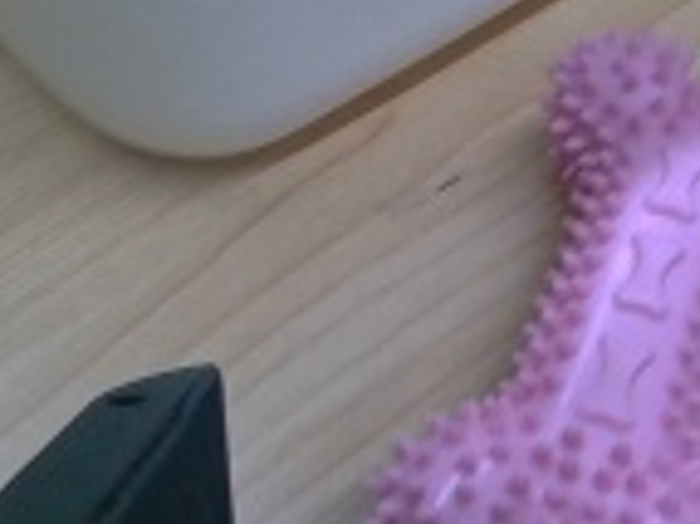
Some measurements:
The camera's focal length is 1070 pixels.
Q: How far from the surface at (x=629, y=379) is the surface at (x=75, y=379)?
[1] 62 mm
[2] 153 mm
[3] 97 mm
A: 3
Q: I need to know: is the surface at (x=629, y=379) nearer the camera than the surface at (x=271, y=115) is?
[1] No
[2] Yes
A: 2
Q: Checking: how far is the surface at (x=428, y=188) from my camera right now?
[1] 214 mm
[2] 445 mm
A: 1
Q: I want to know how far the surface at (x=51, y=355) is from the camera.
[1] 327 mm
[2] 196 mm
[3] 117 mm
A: 2
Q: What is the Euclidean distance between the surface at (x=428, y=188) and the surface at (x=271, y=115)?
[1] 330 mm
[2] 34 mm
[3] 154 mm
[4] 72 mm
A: 2
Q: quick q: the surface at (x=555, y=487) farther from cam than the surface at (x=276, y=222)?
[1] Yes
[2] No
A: 2
